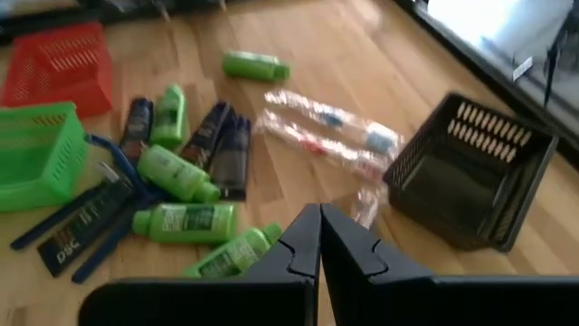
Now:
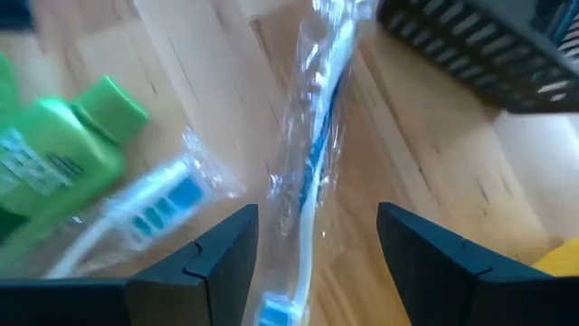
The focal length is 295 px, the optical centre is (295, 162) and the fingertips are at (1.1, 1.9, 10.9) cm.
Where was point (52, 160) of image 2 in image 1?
[254, 249]
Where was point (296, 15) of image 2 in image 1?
[350, 200]
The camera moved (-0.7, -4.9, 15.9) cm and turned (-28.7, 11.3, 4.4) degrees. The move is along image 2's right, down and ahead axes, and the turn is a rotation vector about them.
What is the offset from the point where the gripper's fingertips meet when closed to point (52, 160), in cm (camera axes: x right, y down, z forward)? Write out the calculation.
Match in image 1: (254, 249)
Lens distortion: small
With the camera's turn undone = (254, 249) rotated by (28.7, -11.3, -4.4) degrees = (194, 103)
Parallax in x = 194 - 52 = 142 px
Pixels from centre = 194 - 295 = -101 px
Depth = (focal length * move right - pixels from centre * move ahead) / parallax = (295 * (-0.7) - (-101) * 15.9) / 142 = (-206.5 - (-1605.9)) / 142 = 1399.4 / 142 = 9.9 cm
Right of the camera: about -8.3 cm
Down from the camera: about -0.1 cm
Offset = (right, down, depth) - fingertips = (-8.3, -0.1, 9.9) - (1.1, 1.9, 10.9) = (-9.4, -2.0, -1.0) cm
Would the fingertips close on that exact spot? no
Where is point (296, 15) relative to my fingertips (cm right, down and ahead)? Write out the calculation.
Match in image 1: (350, 200)
Lens distortion: small
With the camera's turn undone = (350, 200) rotated by (28.7, -11.3, -4.4) degrees = (289, 45)
Parallax in y = 45 - 15 = 30 px
Pixels from centre = 45 - 162 = -117 px
Depth = (focal length * move down - pixels from centre * move ahead) / parallax = (295 * (-4.9) - (-117) * 15.9) / 30 = (-1445.5 - (-1860.3)) / 30 = 414.8 / 30 = 13.8 cm
Right of the camera = (x - centre x) * depth / focal length = (296 - 295) * 13.8 / 295 = 0.0 cm
Down from the camera = (y - centre y) * depth / focal length = (15 - 162) * 13.8 / 295 = -6.9 cm
Offset = (right, down, depth) - fingertips = (0.0, -6.9, 13.8) - (1.1, 1.9, 10.9) = (-1.1, -8.8, 2.9) cm
Would the fingertips close on that exact spot? no
